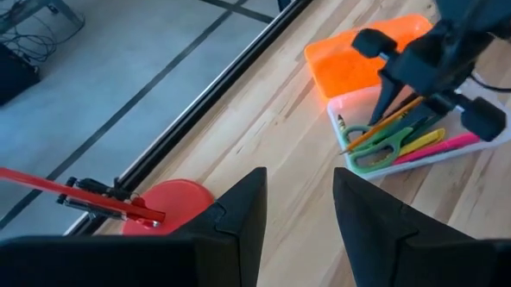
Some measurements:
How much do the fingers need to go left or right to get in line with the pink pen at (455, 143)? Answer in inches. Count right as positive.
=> 9.0
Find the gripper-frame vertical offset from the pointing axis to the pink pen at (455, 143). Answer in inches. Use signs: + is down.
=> 3.3
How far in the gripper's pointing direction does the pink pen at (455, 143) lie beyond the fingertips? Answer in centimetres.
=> 25.2
